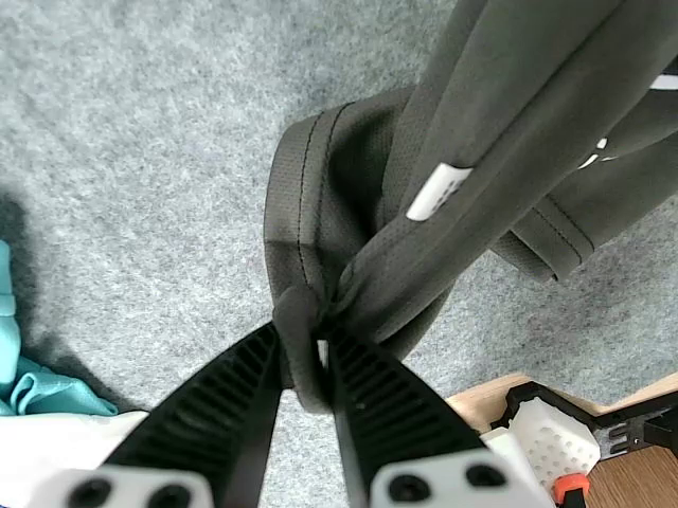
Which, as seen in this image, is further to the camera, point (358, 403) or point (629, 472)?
point (629, 472)

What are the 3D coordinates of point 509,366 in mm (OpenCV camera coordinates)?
(89, 57, 236)

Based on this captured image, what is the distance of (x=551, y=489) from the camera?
0.249 m

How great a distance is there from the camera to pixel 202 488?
0.237 ft

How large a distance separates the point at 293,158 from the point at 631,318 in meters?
0.181

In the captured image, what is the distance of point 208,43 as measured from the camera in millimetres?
146

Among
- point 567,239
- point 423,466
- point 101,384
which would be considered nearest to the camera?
point 423,466

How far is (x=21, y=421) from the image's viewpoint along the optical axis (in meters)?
0.192

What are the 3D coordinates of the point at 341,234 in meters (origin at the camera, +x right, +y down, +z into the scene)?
(0.005, -0.005, 0.154)

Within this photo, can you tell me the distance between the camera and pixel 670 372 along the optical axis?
0.817 feet

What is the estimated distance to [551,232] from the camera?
170 millimetres

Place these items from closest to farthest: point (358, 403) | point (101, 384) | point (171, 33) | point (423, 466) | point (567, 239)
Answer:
point (423, 466) < point (358, 403) < point (171, 33) < point (567, 239) < point (101, 384)

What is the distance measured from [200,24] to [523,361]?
203mm

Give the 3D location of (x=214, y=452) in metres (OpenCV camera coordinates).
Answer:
(-0.020, 0.035, 0.084)

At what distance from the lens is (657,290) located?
0.218 m

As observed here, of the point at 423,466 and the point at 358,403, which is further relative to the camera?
the point at 358,403

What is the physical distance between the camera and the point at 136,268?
0.186m

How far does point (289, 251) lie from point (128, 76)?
0.073 metres

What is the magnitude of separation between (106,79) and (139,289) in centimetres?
8.1

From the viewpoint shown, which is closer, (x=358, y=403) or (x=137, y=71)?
(x=358, y=403)

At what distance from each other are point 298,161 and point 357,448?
0.090 m

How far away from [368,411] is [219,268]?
111 millimetres

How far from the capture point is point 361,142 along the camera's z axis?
148mm
